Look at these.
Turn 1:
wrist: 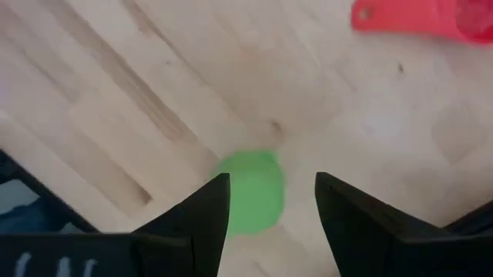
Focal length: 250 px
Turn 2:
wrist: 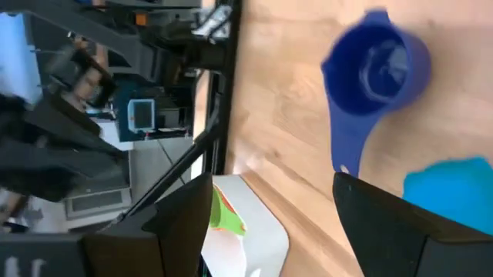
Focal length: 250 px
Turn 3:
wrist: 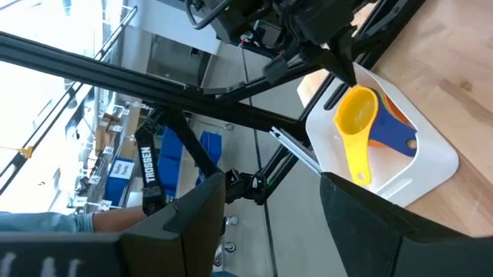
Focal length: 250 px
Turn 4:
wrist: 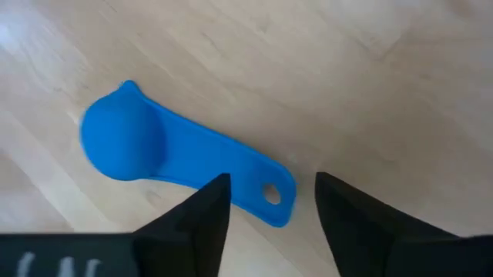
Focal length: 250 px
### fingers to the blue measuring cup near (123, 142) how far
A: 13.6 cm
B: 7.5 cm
B

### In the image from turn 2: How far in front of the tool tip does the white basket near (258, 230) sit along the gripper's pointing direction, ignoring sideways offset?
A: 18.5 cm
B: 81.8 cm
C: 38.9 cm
A

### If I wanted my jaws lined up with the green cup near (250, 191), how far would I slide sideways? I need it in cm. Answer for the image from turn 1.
left 0.8 cm

